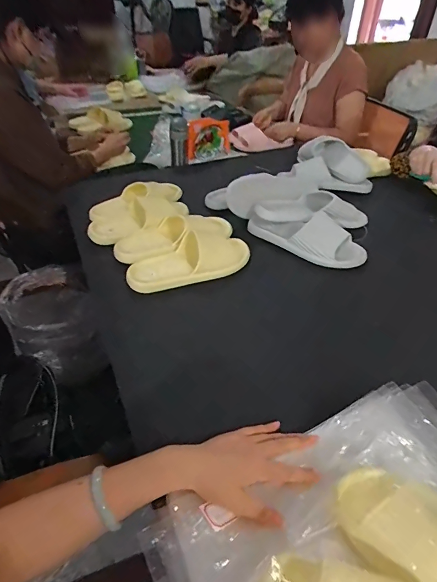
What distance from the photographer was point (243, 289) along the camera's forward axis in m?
0.786

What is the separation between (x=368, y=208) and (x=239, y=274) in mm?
490

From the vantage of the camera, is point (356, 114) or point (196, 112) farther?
point (356, 114)

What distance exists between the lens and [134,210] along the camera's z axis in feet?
3.097

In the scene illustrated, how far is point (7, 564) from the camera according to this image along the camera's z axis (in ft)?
1.183

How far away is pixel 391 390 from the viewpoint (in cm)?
48.7

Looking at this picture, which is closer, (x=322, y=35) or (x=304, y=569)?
(x=304, y=569)

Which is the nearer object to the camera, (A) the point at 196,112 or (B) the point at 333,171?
(B) the point at 333,171

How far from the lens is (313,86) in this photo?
1.774 m

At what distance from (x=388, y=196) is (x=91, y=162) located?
111.6 cm

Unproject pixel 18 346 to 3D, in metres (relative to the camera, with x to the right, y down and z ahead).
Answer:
(-0.491, 0.136, 0.904)

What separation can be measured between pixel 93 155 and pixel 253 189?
2.945ft

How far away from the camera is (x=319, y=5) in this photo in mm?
1599

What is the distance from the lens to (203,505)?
0.409m

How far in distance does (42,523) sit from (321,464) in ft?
1.020

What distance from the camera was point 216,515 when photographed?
0.402 m

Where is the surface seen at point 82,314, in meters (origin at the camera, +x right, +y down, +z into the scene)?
(-0.360, 0.062, 0.975)

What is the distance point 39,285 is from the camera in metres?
0.981

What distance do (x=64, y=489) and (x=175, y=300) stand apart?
1.336 feet

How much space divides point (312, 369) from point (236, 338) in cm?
19.3

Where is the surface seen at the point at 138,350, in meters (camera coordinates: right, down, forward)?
(-0.168, 0.125, 0.768)

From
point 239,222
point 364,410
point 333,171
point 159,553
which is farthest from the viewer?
point 333,171

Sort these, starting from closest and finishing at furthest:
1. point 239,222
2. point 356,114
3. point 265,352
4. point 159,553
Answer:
point 159,553
point 265,352
point 239,222
point 356,114
